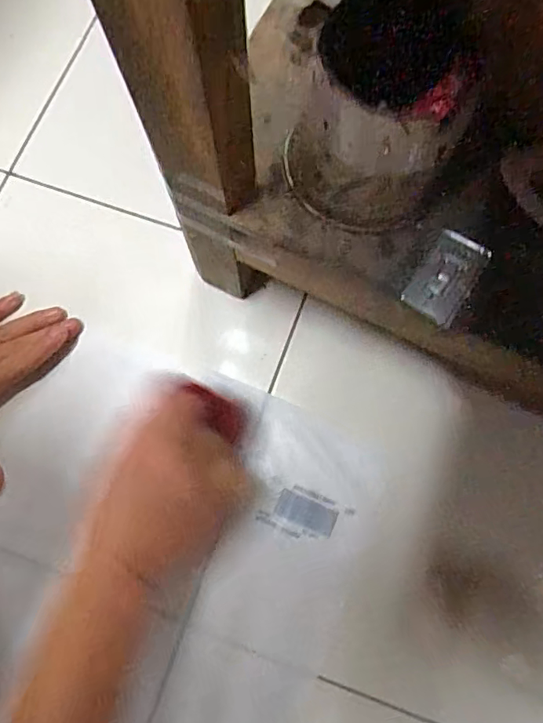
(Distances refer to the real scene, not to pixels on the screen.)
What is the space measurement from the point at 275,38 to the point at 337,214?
5.85 inches

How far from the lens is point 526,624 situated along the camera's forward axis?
0.40 meters

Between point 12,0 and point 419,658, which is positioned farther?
point 12,0

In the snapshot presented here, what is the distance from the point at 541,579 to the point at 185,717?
0.919 ft

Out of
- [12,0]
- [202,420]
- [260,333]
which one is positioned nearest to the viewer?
[202,420]

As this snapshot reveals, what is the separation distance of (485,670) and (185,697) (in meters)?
0.22

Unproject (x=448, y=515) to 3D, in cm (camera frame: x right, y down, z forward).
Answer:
(13.9, 12.1, 42.1)

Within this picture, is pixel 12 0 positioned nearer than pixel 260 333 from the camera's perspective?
No

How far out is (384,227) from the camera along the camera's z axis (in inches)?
12.89

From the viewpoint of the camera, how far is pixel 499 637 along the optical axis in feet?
1.30

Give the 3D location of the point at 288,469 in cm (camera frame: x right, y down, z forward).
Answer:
(1.3, 8.6, 42.7)

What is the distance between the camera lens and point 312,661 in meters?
0.40

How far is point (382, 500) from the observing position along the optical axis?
425 millimetres

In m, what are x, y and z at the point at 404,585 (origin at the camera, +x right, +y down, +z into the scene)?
(0.101, 0.170, 0.407)

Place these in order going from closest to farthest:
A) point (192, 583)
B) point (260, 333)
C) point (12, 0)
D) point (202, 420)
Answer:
point (202, 420)
point (192, 583)
point (260, 333)
point (12, 0)

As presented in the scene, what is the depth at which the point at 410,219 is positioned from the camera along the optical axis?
329mm

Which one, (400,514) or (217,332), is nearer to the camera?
(400,514)

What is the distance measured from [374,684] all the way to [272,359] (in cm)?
25.9

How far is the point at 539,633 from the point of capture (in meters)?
0.40

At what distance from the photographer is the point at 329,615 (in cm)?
40.2

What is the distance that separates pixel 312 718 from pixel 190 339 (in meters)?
0.31

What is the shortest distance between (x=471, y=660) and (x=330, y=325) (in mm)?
275

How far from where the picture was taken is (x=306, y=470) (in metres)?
0.43
